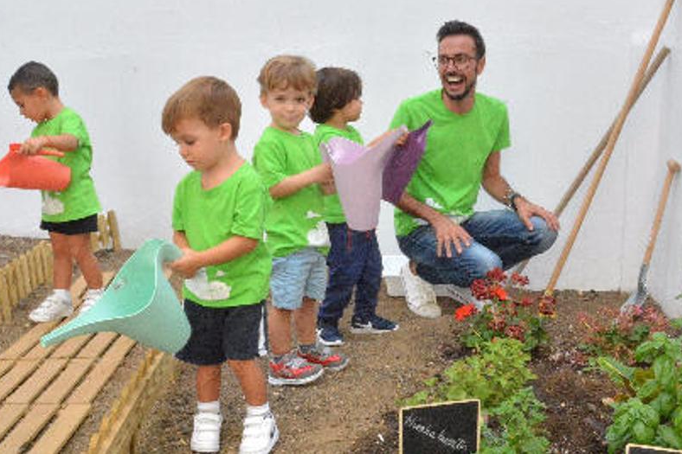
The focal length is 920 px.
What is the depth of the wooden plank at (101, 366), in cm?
392.6
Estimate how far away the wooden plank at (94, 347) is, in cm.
428.7
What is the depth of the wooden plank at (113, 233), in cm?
597.1
